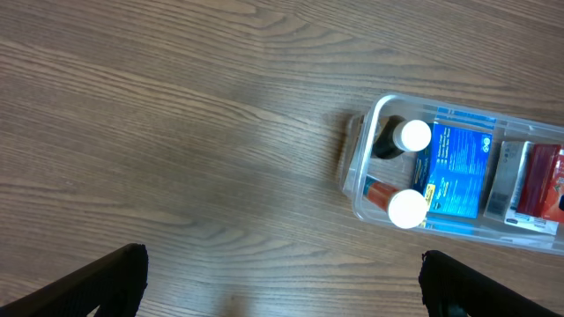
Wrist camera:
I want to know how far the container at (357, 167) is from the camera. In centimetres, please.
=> 28.6 cm
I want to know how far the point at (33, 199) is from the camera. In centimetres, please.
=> 34.6 cm
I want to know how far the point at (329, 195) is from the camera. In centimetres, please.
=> 37.8 cm
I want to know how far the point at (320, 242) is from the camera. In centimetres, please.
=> 38.2 cm
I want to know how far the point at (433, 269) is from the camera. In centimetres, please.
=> 8.8 cm
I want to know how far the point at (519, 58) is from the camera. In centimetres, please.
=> 38.9 cm
